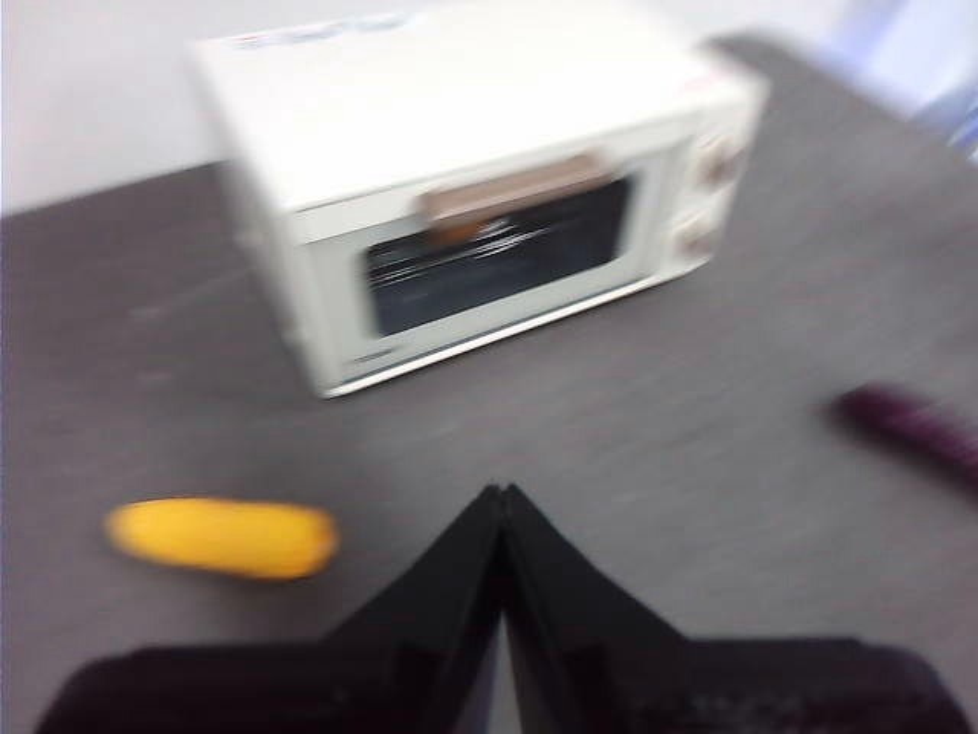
Need the left-right offset of the oven at (472,185) wrt the fingertips. (Unit: millimetres)
left: 18 mm
The oven at (472,185): how far above or below the gripper axis, as the wrist camera sees it in millimetres?
up: 27 mm
How far does the arm still need to advance before the fingertips are even with the oven at (472,185) in millimetres?
~334 mm
